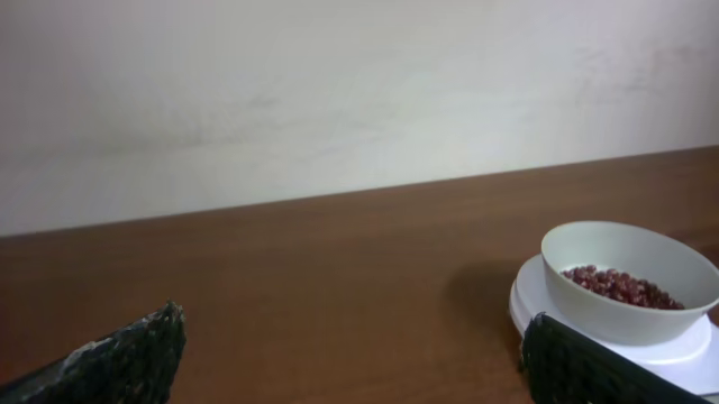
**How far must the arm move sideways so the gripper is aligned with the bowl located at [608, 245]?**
Right: 9.2 inches.

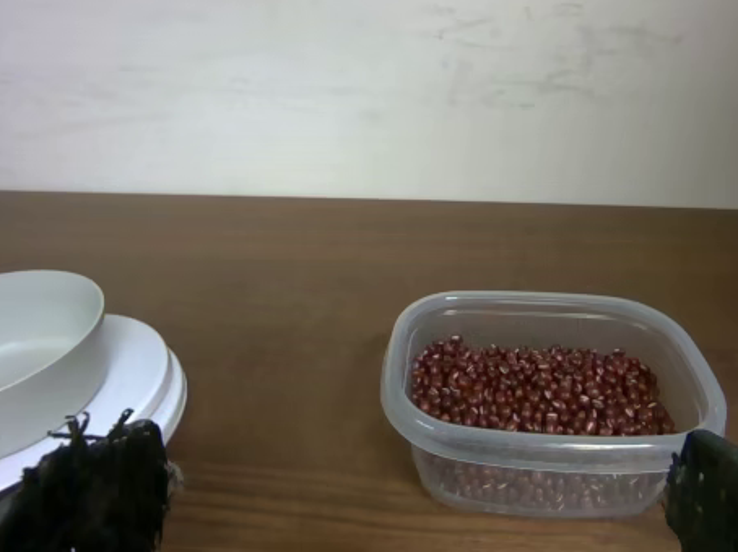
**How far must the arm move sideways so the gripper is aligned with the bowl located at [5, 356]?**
Left: 9.8 inches.

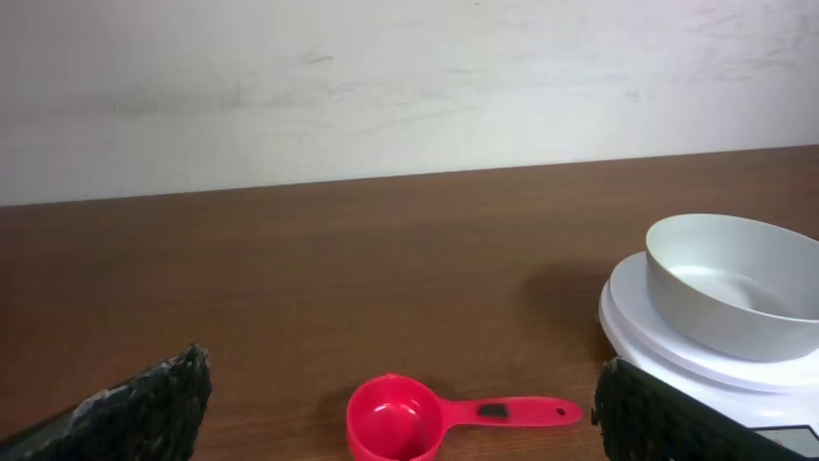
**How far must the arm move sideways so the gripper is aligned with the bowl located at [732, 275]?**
Right: 9.8 inches.

